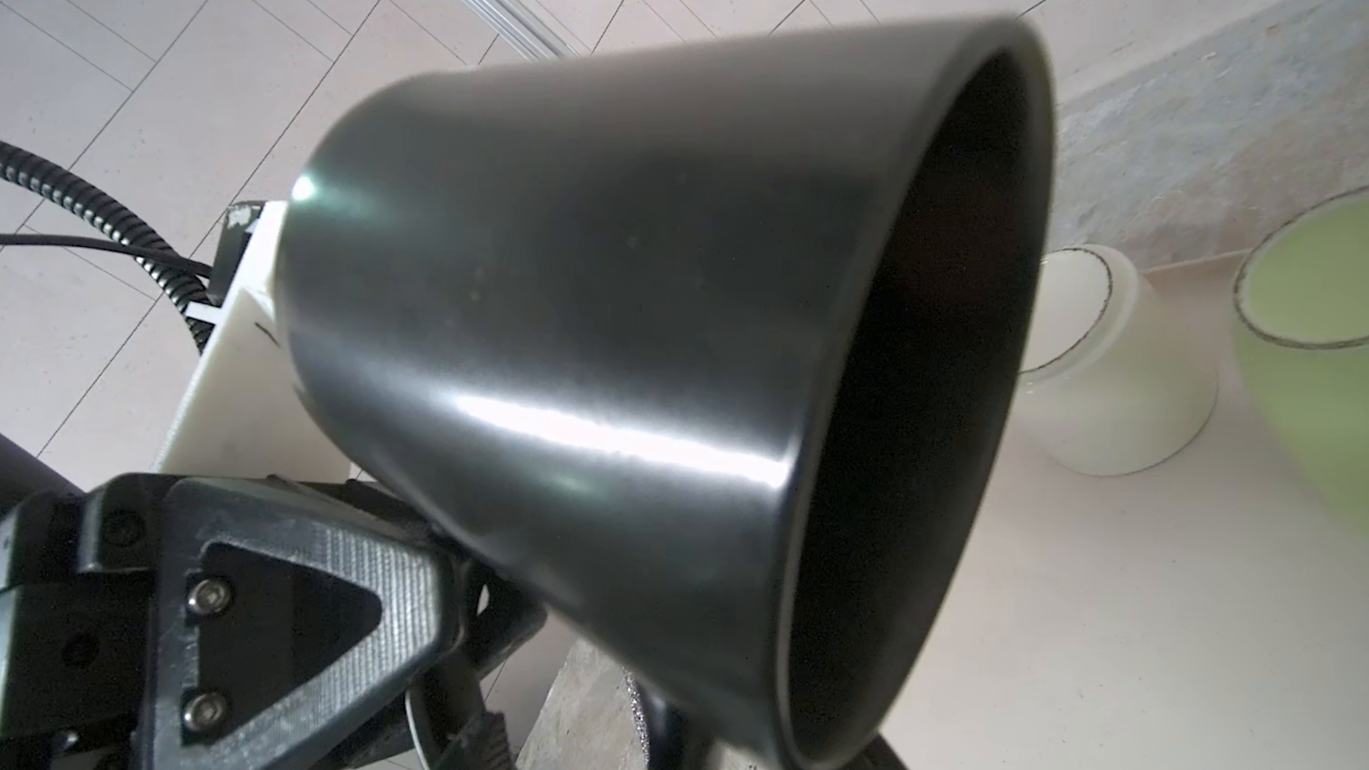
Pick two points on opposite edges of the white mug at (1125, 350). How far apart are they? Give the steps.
Real span ≈ 9.7 cm
Edges: (1098, 475), (1142, 275)
Apparent span = √((1142 − 1098)² + (475 − 275)²) = 205 px
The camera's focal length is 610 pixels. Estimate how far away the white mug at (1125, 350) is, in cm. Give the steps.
Depth = focal length × real span / apparent span = 610 × 9.7 / 205 = 28.9 cm
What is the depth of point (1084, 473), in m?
0.323
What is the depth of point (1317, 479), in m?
0.217
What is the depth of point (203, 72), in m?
0.645
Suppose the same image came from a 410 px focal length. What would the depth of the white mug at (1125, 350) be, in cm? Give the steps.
Depth = focal length × real span / apparent span = 410 × 9.7 / 205 = 19.4 cm
